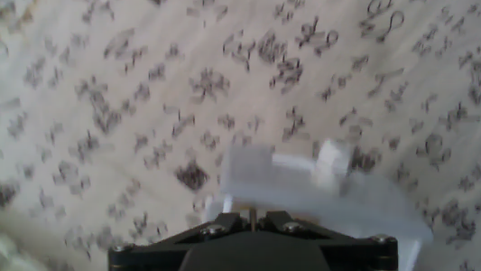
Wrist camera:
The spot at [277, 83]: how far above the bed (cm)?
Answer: ~0.0 cm.
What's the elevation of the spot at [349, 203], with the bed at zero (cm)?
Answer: ~16.4 cm.
